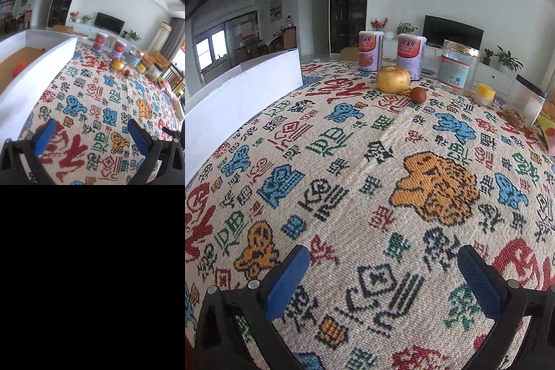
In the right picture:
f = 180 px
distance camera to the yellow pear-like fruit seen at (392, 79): 27.2 centimetres
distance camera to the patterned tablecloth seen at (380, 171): 18.0 centimetres
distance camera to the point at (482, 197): 15.9 centimetres
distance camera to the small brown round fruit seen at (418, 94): 26.5 centimetres
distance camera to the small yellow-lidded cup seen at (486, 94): 29.0 centimetres
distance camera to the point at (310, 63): 51.2 centimetres
